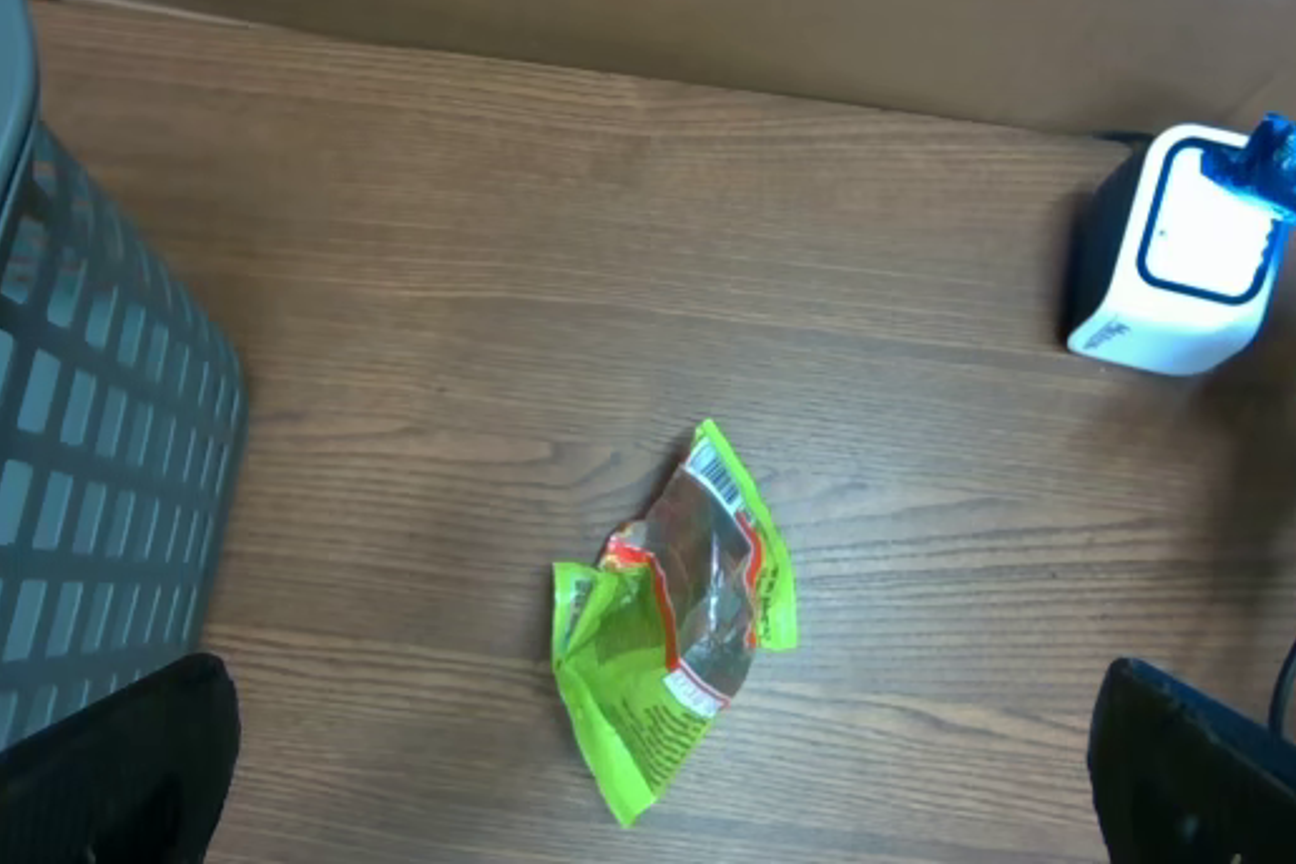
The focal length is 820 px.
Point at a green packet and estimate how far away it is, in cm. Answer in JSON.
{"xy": [669, 611], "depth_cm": 40.5}
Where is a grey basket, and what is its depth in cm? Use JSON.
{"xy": [43, 378], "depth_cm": 27.4}
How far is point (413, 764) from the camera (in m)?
0.436
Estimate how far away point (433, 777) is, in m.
0.435
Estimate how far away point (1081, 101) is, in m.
0.525
